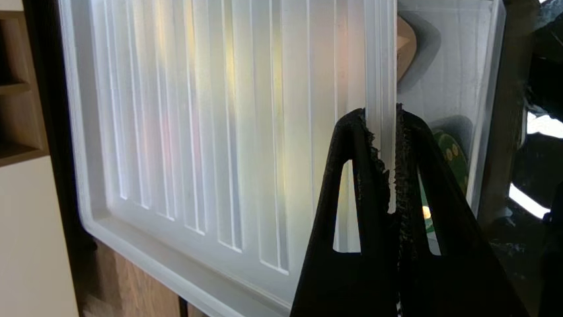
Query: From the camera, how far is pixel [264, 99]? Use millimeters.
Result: 192
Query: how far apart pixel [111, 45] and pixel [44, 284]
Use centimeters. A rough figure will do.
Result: 116
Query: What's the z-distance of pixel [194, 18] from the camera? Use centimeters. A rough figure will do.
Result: 22
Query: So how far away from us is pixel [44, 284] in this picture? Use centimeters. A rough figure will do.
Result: 124
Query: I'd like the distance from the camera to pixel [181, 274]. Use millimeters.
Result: 232
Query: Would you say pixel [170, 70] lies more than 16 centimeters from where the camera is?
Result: Yes
